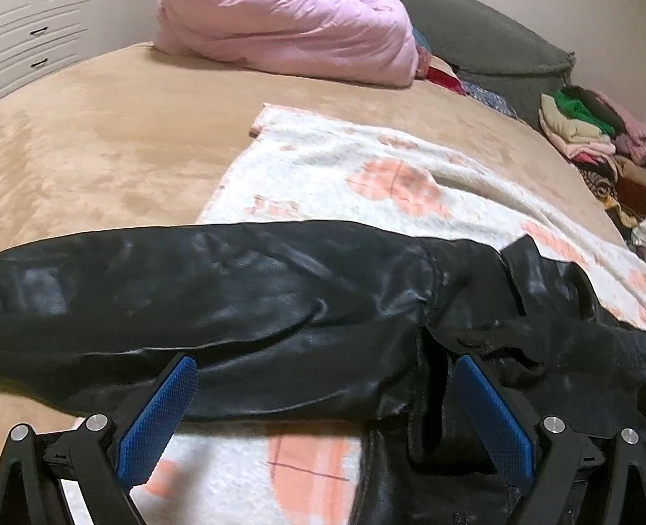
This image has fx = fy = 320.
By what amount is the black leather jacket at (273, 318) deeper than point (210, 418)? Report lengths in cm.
5.1 cm

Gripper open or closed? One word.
Open

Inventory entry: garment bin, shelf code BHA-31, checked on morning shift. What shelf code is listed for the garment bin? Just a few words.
Shelf code BHA-31

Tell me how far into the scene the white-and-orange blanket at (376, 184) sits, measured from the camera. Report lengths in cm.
38.6 cm

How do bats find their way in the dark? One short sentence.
Many bats use echolocation, listening for echoes of their own calls.

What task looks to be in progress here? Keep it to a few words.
Handling or folding a garment

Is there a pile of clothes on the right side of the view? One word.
Yes

